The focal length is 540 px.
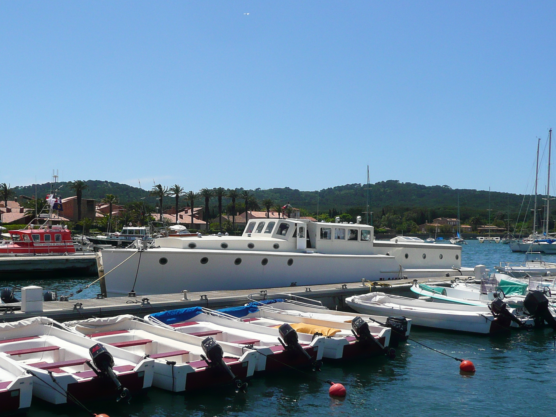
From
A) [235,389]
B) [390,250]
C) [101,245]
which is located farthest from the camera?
[101,245]

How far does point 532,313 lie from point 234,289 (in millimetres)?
11149

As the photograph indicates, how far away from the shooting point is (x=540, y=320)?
20.3m

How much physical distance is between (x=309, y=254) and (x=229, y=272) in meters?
4.20

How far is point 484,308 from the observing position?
64.2 feet

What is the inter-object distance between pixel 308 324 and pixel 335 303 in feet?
20.0

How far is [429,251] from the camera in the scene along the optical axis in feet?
98.9

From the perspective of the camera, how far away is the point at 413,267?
29.6 m

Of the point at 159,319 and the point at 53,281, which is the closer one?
the point at 159,319

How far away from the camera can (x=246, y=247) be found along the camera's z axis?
2259 centimetres

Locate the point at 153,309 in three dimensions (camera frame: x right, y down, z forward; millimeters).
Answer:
(-3995, 3262, 16989)

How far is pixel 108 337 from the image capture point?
1330 centimetres

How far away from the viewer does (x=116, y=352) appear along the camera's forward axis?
12.0 meters

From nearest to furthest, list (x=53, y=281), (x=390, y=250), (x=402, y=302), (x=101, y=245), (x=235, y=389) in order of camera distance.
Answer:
(x=235, y=389)
(x=402, y=302)
(x=390, y=250)
(x=53, y=281)
(x=101, y=245)

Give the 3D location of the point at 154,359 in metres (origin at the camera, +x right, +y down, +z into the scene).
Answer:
(-2.72, 3.34, 11.62)

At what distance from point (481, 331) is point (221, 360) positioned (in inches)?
440

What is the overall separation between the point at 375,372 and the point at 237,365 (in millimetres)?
4197

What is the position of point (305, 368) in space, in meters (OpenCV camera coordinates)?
(0.68, 4.05, 13.56)

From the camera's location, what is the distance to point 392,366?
14719 millimetres

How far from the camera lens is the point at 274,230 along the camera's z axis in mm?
23942

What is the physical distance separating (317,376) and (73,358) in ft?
19.2

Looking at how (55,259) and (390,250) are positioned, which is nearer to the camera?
(390,250)

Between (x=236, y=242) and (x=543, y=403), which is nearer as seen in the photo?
(x=543, y=403)
